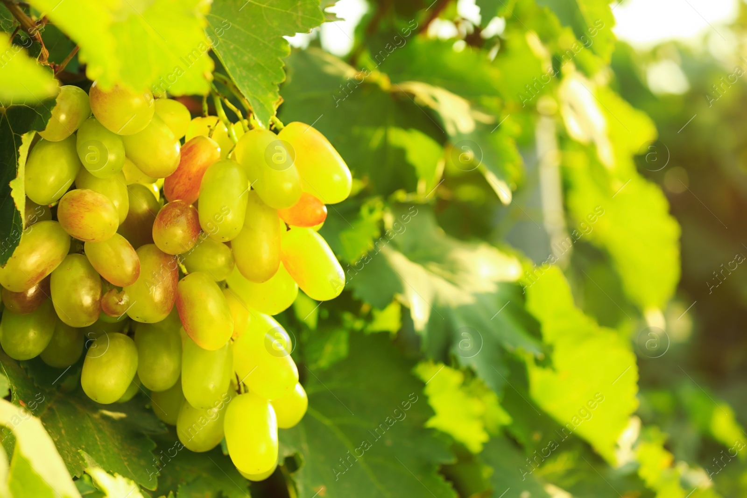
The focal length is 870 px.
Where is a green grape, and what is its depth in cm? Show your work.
Location: (257, 241)
Endpoints: (256, 192), (256, 281)
Apparent size = 281 - 192 = 89 px
True size ≈ 2.6 cm
Depth = focal length * true size / apparent size = 870 * 2.6 / 89 = 25.4 cm
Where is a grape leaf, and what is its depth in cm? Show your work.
Location: (581, 368)
Endpoints: (542, 272), (616, 460)
Apparent size = sqrt((616 - 542)^2 + (460 - 272)^2) = 202 px
True size ≈ 9.4 cm
Depth = focal length * true size / apparent size = 870 * 9.4 / 202 = 40.5 cm
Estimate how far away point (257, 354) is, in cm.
26.2
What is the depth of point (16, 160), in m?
0.238
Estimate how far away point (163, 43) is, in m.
0.206
